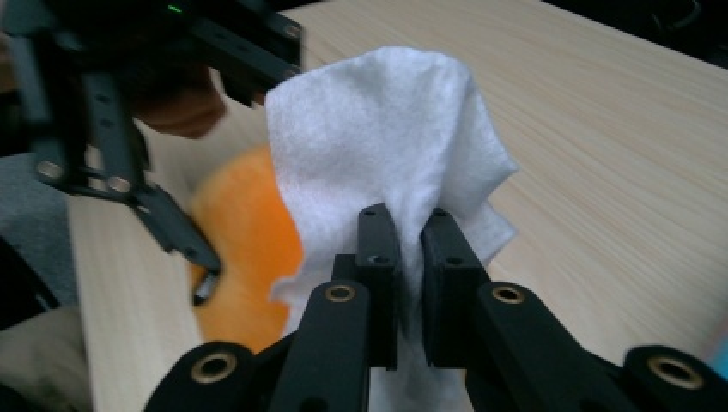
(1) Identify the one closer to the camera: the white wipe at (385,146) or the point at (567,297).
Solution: white wipe at (385,146)
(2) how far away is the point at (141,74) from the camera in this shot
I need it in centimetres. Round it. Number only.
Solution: 16
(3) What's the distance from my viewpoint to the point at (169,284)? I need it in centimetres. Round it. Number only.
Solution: 23
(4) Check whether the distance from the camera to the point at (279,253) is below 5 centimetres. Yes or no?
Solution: no
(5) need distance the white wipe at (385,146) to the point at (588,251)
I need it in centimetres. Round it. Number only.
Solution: 20
